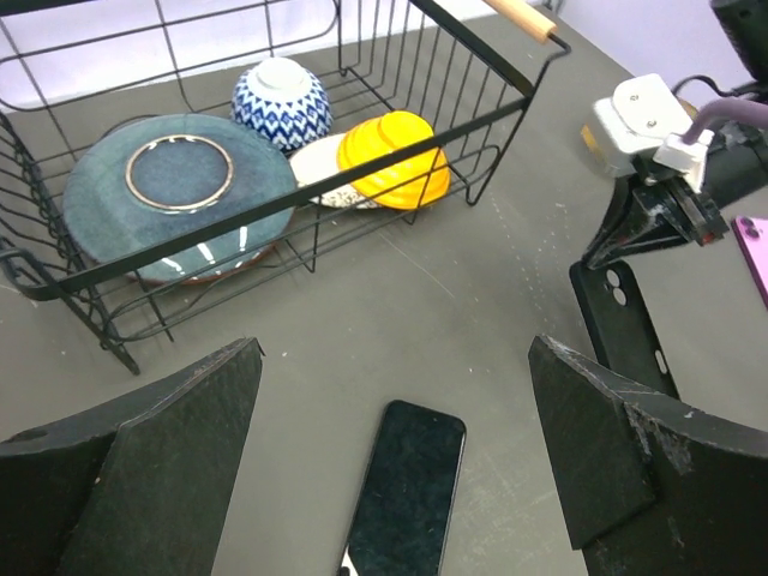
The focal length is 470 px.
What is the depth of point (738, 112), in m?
0.21
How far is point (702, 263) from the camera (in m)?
0.54
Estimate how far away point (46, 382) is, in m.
0.37
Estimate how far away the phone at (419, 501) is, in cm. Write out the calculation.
Real size ~ 7.0 cm
Endpoints: (363, 486), (450, 510)
Apparent size = sqrt((450 - 363)**2 + (510 - 486)**2) = 90 px
Distance = focal length * real size / apparent size = 470 * 7.0 / 90 = 36.6 cm
